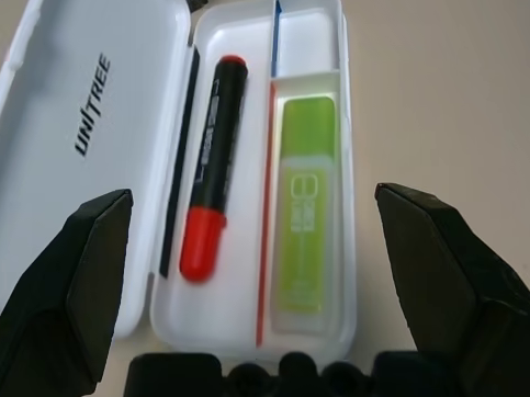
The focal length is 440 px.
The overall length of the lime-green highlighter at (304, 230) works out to 0.109 meters.
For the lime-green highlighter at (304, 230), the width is 0.025 meters.
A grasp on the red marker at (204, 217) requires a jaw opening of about 0.017 meters.
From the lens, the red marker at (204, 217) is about 0.198 meters away.
